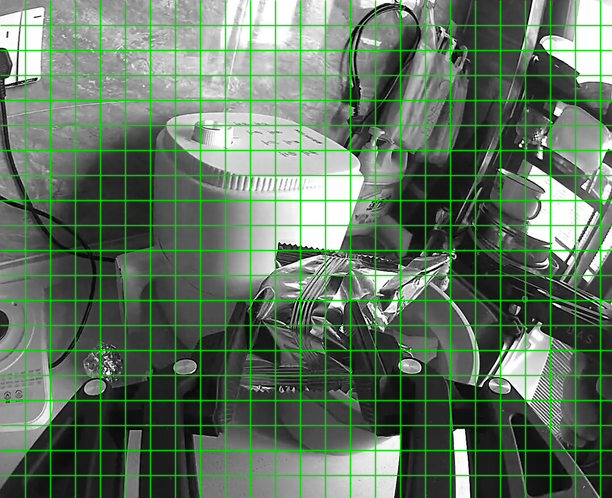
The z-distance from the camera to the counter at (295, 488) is 255 mm.
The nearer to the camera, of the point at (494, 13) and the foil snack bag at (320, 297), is the foil snack bag at (320, 297).
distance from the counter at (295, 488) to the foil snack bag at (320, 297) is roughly 268 mm
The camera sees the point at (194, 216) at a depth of 239 mm.
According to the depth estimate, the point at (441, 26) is 524 mm from the camera.
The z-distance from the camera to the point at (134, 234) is 422 mm.
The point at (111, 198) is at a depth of 365 mm.
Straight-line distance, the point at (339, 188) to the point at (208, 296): 158 mm.
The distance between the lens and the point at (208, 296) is 278 mm.
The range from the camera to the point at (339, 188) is 276 mm.
